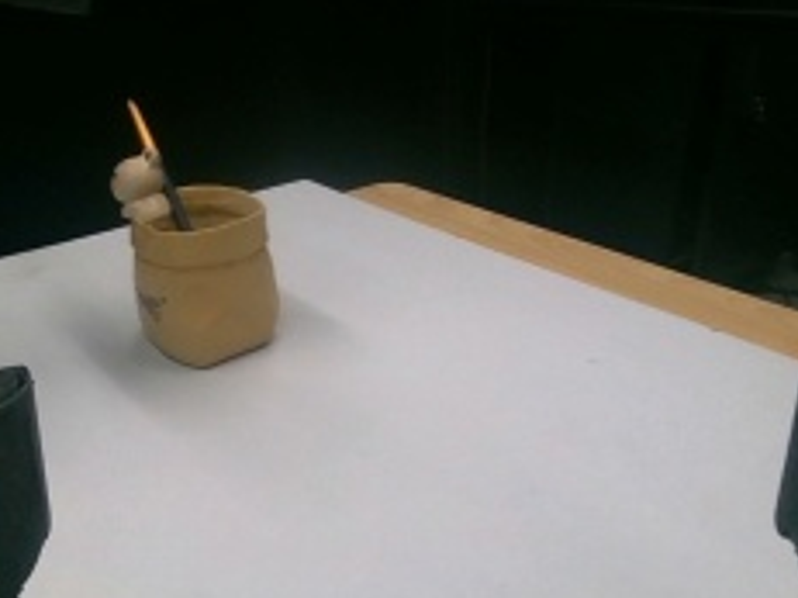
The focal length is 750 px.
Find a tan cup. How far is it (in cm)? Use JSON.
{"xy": [202, 267], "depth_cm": 37.5}
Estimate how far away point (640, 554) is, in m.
0.27
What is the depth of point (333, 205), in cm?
63.3
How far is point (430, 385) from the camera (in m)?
0.38
